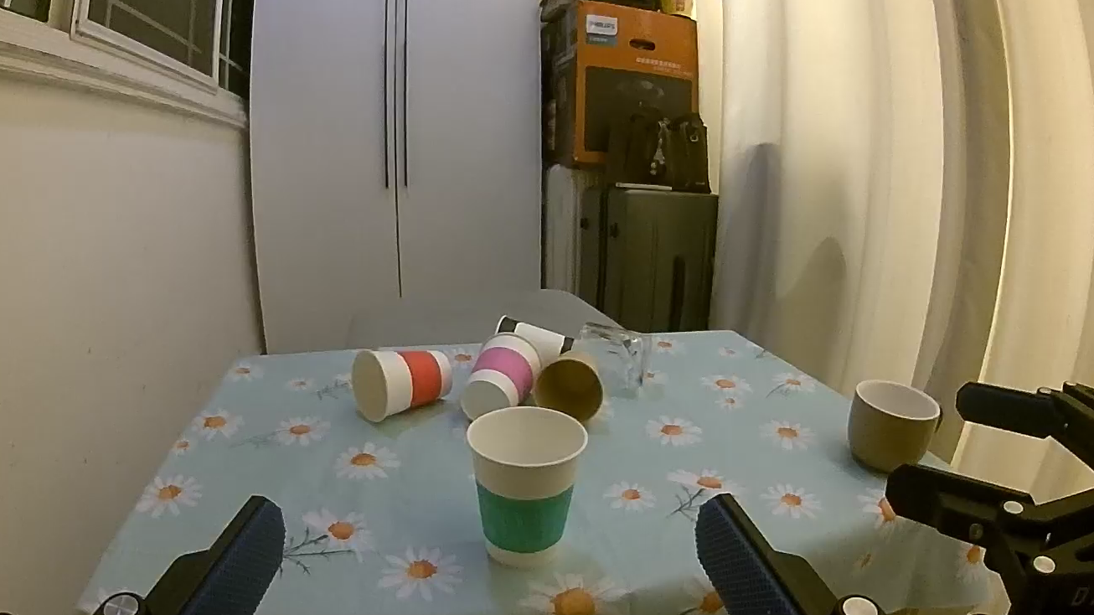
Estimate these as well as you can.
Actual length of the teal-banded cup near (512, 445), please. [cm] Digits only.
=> 10.3
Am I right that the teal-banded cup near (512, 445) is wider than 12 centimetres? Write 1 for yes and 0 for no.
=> 0
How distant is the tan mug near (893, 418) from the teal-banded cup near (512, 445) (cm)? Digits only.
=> 35.2
